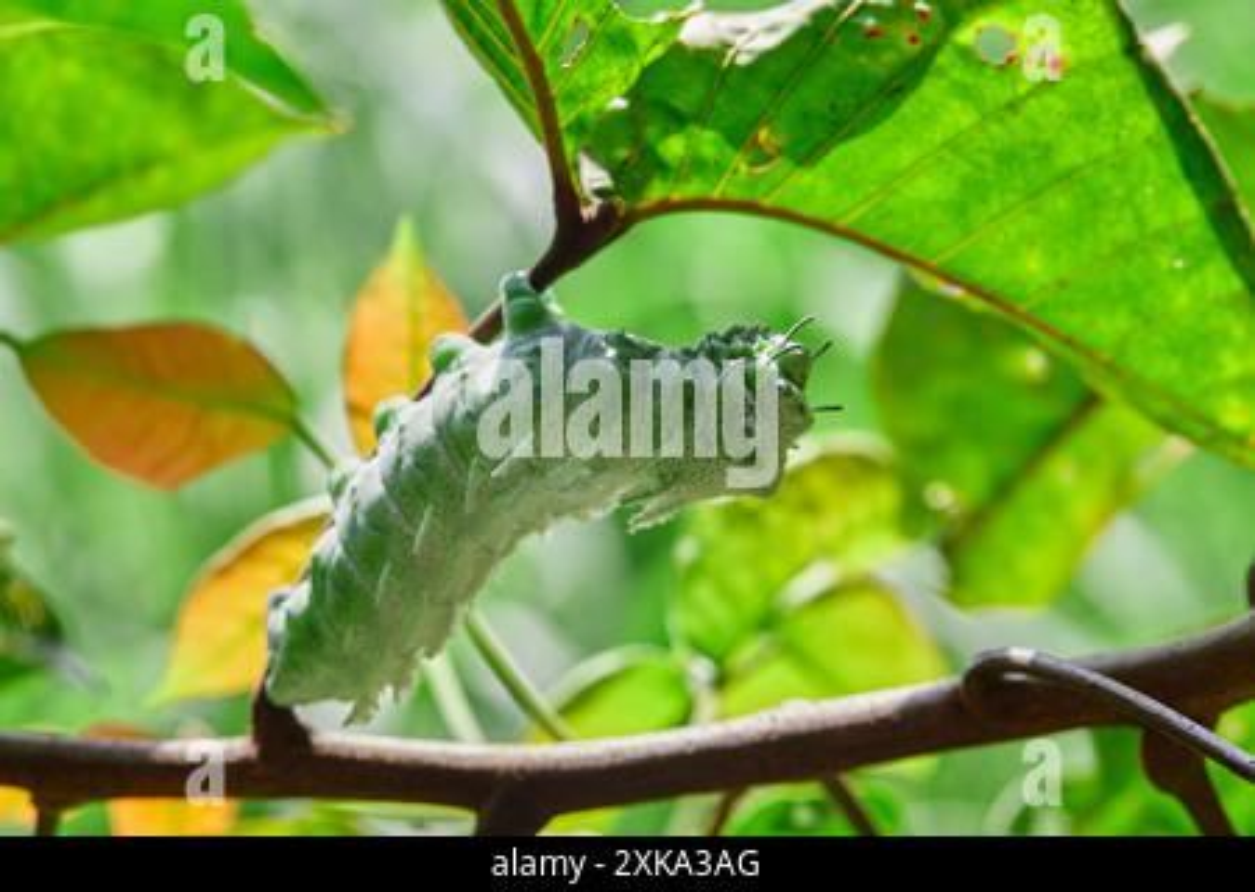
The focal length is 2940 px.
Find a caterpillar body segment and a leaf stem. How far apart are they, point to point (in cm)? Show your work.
Caterpillar body segment: at (511, 489), depth: about 33.6 cm
Leaf stem: at (517, 678), depth: about 43.5 cm
Difference in the image plane: about 3.0 cm
Depth difference = 43.5 - 33.6 = 9.9 cm
Straight-line distance = sqrt(difference in the image plane^2 + depth difference^2) = sqrt(3.0^2 + 9.9^2) = 10.3 cm
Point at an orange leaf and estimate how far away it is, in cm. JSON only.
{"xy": [160, 397], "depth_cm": 44.2}
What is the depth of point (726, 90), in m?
0.365
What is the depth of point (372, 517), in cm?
34.7
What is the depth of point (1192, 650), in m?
0.359
